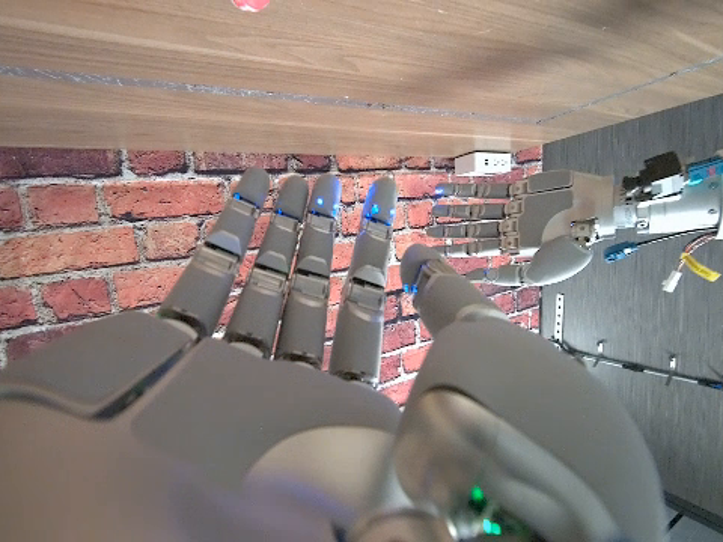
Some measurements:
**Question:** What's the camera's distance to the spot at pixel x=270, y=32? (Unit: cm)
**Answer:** Roughly 29.3 cm.

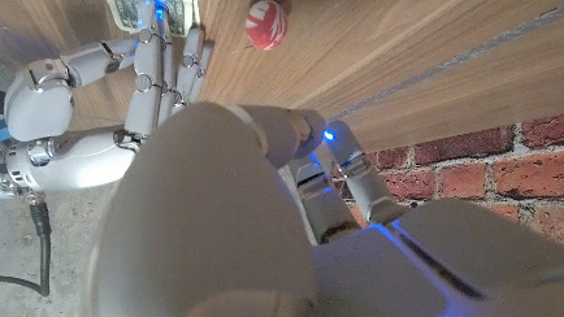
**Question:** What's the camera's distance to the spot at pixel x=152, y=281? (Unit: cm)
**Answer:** Roughly 4.2 cm.

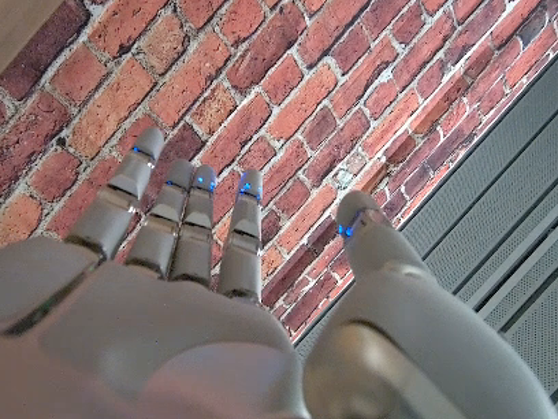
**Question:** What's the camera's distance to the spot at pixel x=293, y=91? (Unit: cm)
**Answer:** Roughly 67.4 cm.

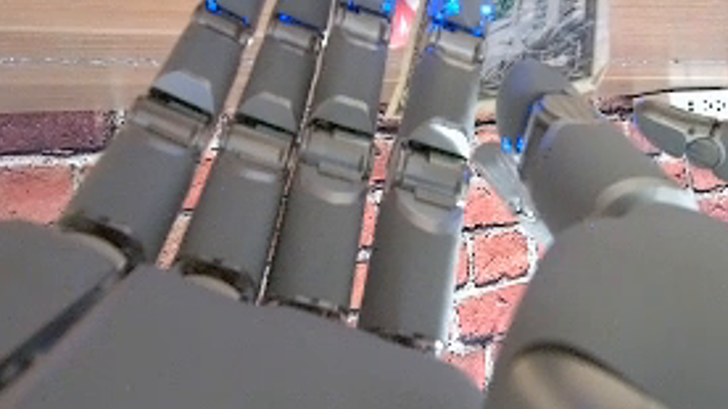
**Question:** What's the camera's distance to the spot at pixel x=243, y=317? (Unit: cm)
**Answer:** Roughly 7.3 cm.

